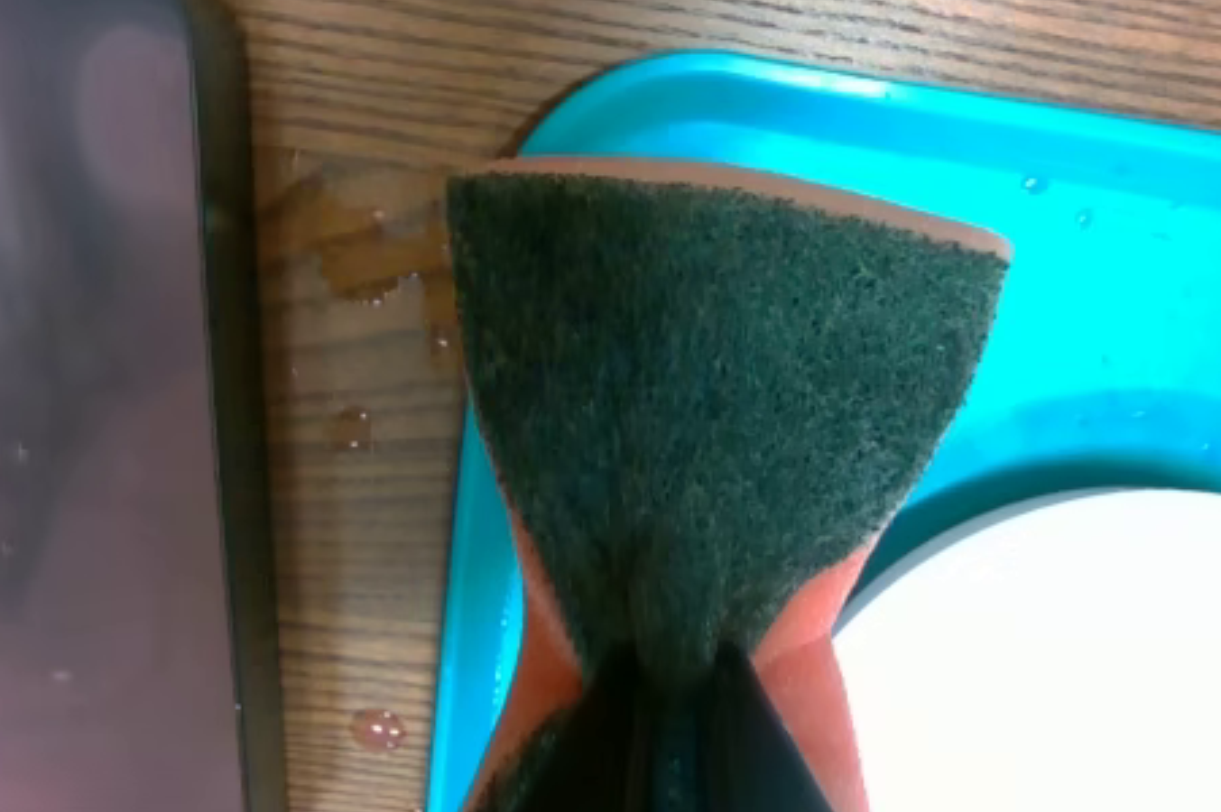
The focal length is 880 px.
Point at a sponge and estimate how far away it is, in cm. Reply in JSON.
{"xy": [726, 318], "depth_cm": 9.0}
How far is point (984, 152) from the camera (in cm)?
20.4
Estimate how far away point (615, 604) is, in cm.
9.1
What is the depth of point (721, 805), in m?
0.062
